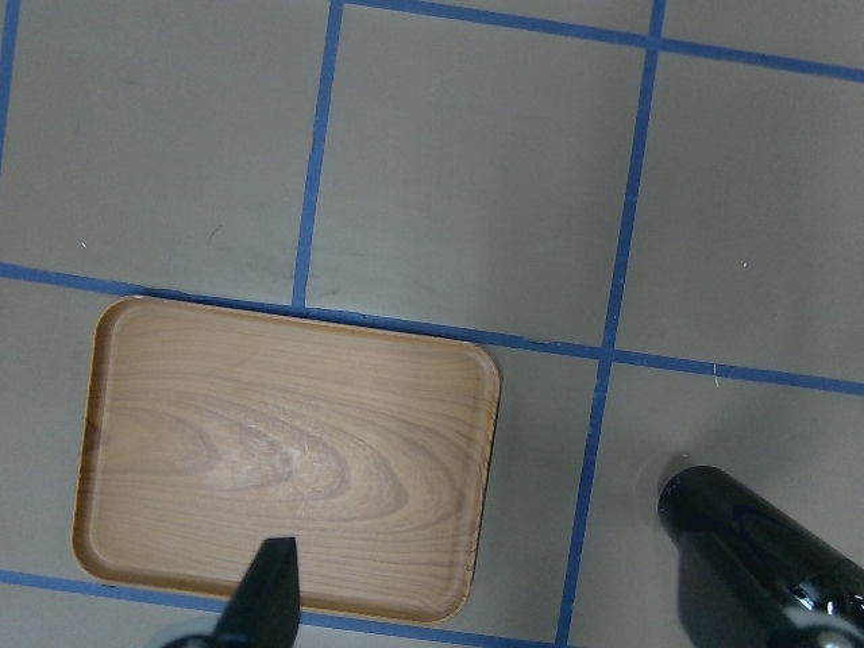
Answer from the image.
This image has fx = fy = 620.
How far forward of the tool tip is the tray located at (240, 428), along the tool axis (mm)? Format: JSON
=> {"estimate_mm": 320}
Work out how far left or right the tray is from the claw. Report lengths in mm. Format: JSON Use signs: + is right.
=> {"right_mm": -164}
